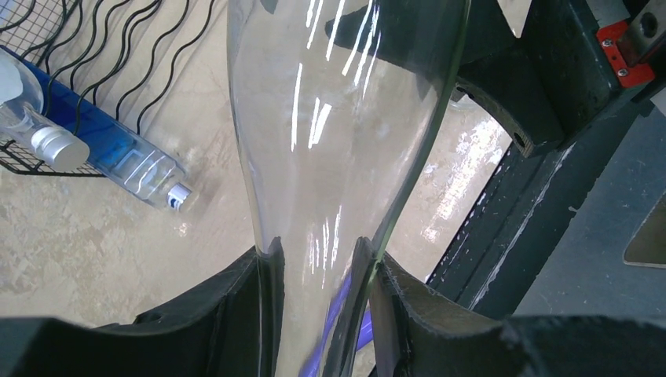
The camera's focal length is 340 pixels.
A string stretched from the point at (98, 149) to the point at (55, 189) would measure 15.9 centimeters.
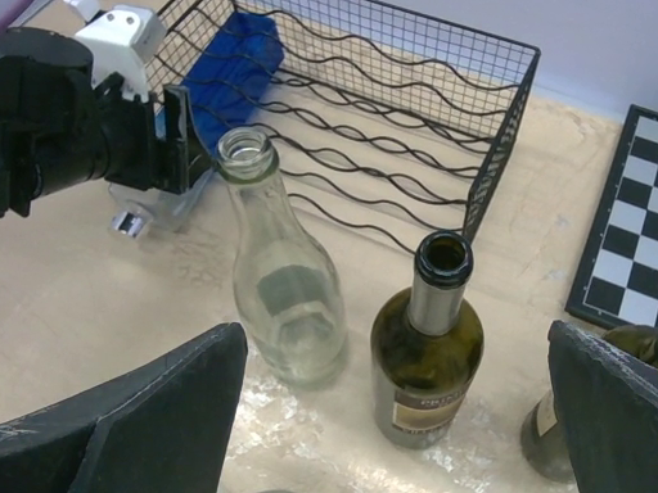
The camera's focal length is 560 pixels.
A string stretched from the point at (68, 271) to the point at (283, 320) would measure 31.9 centimeters.
